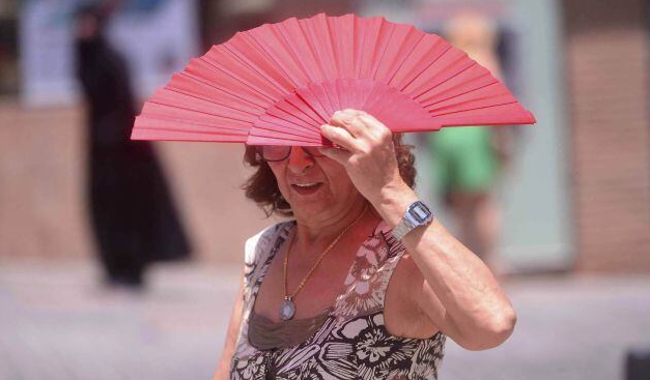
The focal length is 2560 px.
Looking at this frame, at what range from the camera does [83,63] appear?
20.0 metres

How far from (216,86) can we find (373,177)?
53 centimetres

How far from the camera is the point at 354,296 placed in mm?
5227

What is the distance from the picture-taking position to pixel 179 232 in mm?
21090

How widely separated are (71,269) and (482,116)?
57.4ft

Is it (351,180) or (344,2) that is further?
(344,2)

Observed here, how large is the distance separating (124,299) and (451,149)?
9.87ft

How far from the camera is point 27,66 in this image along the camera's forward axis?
22332mm

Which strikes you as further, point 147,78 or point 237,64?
point 147,78

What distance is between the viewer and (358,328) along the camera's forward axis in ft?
17.0

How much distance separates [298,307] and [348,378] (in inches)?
12.6

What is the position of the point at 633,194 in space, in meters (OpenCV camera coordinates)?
(2.50, 0.03, 20.70)

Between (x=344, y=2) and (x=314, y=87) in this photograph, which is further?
(x=344, y=2)

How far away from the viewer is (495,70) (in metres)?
18.3

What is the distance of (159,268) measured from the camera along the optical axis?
2259cm

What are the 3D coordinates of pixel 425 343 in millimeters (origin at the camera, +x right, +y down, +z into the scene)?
(206, 315, 5251)

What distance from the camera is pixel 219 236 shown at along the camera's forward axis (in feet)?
71.7

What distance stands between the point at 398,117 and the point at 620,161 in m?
15.9

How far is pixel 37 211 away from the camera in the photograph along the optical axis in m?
22.4

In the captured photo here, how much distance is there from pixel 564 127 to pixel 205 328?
4542 millimetres

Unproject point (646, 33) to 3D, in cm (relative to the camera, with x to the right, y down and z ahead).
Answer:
(257, -125, 2048)
